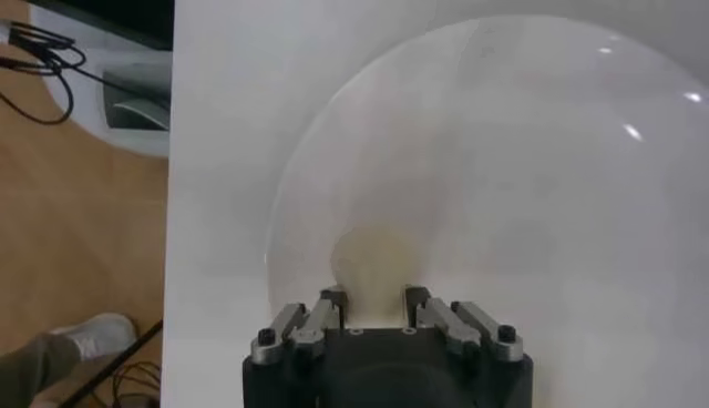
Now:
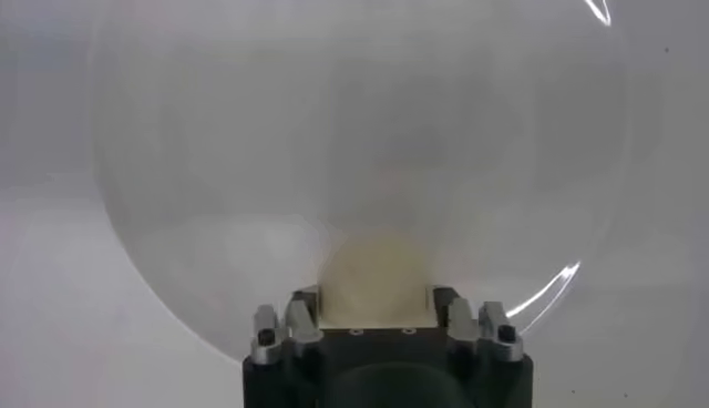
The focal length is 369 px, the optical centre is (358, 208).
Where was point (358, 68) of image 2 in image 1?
[488, 211]
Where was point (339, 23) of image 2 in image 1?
[473, 172]
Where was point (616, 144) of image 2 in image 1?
out of view
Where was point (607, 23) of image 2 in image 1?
out of view
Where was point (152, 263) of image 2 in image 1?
hidden
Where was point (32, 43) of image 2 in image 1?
[220, 186]
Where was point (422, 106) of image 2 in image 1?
[547, 246]
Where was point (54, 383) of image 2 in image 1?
out of view
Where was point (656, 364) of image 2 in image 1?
out of view
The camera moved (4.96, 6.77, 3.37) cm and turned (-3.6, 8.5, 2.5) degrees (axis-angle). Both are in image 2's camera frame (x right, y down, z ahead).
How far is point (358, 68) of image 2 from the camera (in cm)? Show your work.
In image 1: (488, 211)
Lens distortion: small
Without the rotation = (488, 211) rotated by (3.6, -8.5, -2.5) degrees = (429, 184)
Shift in y = 184 - 68 = 116 px
Pixels from centre = 184 - 208 = -24 px
Depth = (focal length * move down - pixels from centre * move ahead) / shift = (369 * 6.77 - (-24) * 3.37) / 116 = (2498.13 - (-80.88)) / 116 = 2579.01 / 116 = 22.2 cm
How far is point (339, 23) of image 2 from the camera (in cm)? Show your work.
In image 1: (473, 172)
Lens distortion: small
Without the rotation = (473, 172) rotated by (3.6, -8.5, -2.5) degrees = (414, 146)
Shift in y = 146 - 23 = 123 px
Pixels from centre = 146 - 208 = -62 px
Depth = (focal length * move down - pixels from centre * move ahead) / shift = (369 * 6.77 - (-62) * 3.37) / 123 = (2498.13 - (-208.94)) / 123 = 2707.07 / 123 = 22.0 cm
